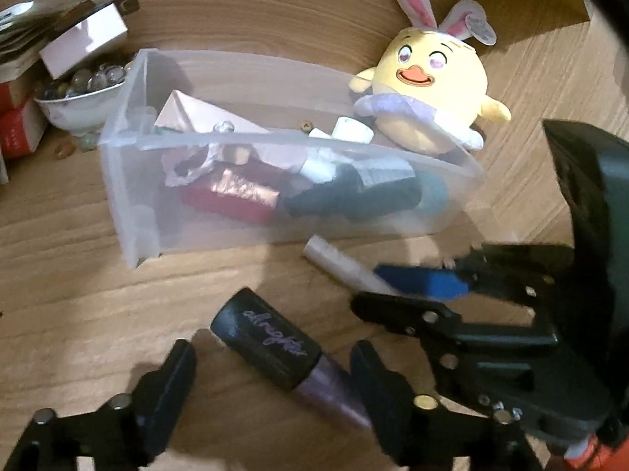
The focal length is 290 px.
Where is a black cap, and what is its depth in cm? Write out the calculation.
Location: (246, 323)
Opposite edges: (224, 305), (308, 374)
Size in the image = sqrt((308 - 224)^2 + (374 - 305)^2) = 109 px
True size ≈ 4.4 cm
Depth = focal length * true size / size in the image = 290 * 4.4 / 109 = 11.7 cm
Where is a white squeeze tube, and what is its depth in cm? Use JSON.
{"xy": [350, 272], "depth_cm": 16.1}
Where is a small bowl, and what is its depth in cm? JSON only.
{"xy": [81, 115], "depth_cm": 16.5}
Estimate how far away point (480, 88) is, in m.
0.22
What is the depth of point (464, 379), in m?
0.09
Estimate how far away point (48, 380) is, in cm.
9.6
